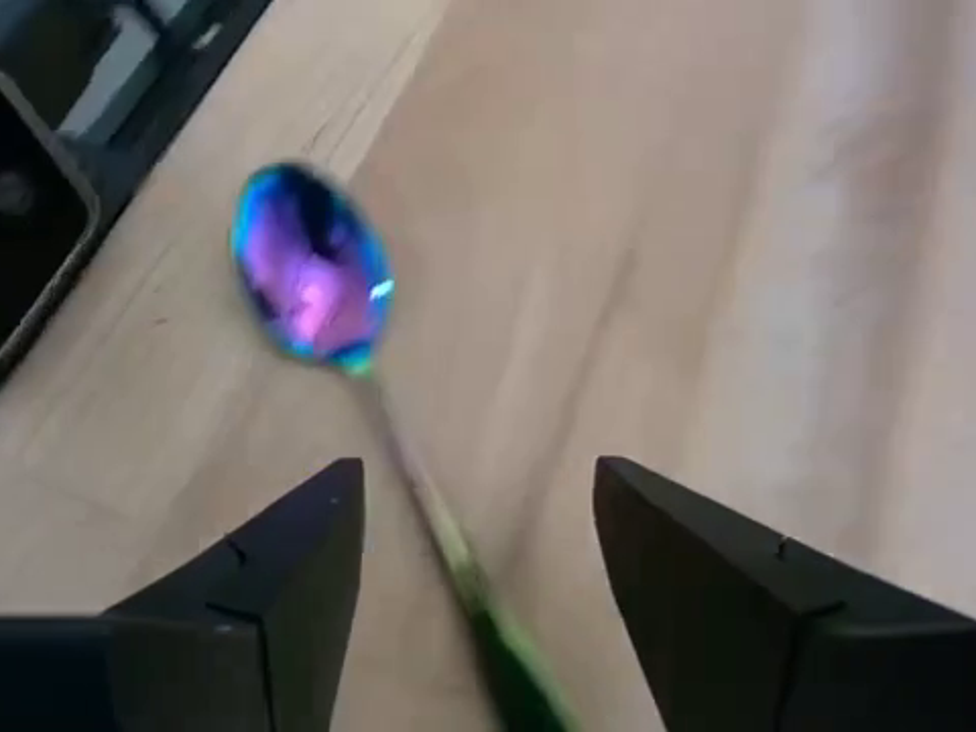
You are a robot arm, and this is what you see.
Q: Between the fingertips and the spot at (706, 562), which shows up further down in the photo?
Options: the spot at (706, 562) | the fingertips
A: the spot at (706, 562)
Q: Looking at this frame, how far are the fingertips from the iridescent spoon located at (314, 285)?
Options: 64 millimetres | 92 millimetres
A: 64 millimetres
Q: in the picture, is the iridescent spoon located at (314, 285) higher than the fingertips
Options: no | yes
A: yes
